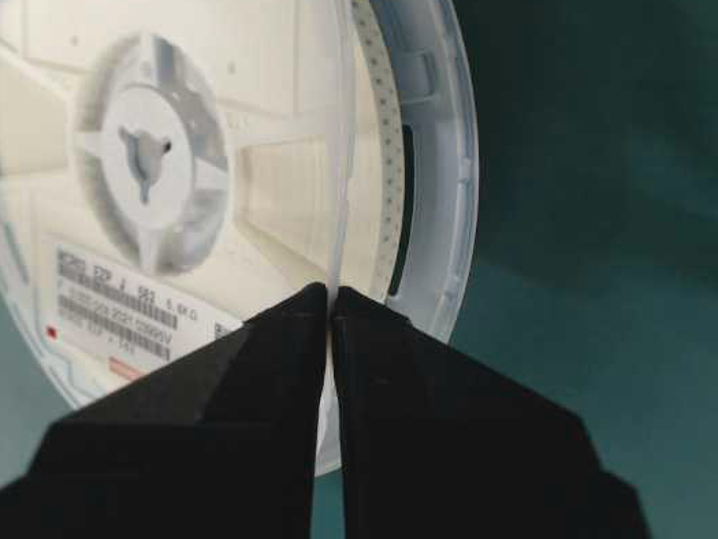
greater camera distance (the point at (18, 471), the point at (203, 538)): point at (18, 471)
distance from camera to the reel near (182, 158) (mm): 205
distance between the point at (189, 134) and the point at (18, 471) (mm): 168
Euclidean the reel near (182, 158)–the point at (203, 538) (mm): 140
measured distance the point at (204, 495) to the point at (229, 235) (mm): 125
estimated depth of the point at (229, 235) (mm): 199
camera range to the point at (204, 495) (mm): 78
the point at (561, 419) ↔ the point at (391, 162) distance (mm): 86
